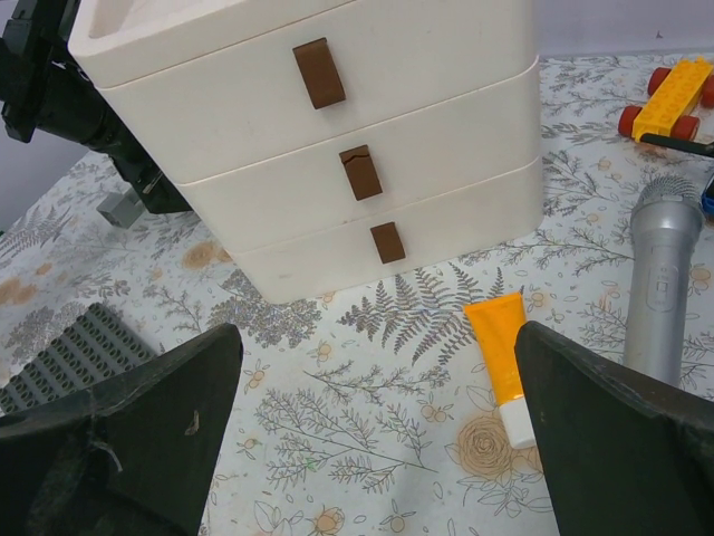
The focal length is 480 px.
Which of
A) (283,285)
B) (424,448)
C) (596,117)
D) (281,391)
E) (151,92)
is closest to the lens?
(151,92)

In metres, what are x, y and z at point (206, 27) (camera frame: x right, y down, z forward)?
(-0.081, -0.130, 0.265)

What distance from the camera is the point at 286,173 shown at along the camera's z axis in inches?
13.40

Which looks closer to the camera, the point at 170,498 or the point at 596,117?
the point at 170,498

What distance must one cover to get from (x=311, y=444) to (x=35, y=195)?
27.22 inches

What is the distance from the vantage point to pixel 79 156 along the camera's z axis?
2.746 ft

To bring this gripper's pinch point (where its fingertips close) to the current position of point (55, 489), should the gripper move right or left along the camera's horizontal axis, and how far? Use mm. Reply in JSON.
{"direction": "left", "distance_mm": 48}

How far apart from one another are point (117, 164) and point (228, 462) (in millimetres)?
315

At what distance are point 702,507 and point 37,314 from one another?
2.140 ft

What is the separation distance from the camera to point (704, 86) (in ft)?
1.409

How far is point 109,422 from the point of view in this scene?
0.262 feet

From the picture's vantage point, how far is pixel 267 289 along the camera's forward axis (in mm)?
439

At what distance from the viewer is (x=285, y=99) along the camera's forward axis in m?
0.299

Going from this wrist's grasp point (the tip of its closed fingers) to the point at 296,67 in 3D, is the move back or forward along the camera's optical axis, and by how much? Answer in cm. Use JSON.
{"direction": "forward", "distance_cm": 13.6}

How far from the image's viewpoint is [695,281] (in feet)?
1.114

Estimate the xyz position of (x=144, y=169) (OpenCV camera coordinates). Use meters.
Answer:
(-0.212, -0.098, 0.492)

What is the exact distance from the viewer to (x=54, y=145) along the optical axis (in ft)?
2.629

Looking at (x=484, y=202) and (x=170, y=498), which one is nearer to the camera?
(x=170, y=498)

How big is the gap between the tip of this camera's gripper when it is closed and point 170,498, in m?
0.072

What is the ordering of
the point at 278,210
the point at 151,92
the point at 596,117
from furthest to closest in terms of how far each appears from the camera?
the point at 596,117
the point at 278,210
the point at 151,92

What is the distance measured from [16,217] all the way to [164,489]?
2.759 feet

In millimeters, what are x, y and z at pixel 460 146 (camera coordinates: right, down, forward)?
(73, -85, 338)

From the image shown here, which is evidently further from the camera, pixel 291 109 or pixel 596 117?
pixel 596 117

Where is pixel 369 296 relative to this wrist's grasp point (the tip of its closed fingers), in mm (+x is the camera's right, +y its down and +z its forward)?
(5, 5, 278)

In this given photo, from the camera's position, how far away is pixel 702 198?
13.80 inches

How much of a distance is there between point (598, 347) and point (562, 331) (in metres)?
0.027

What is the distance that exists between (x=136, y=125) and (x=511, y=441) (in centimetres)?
30.8
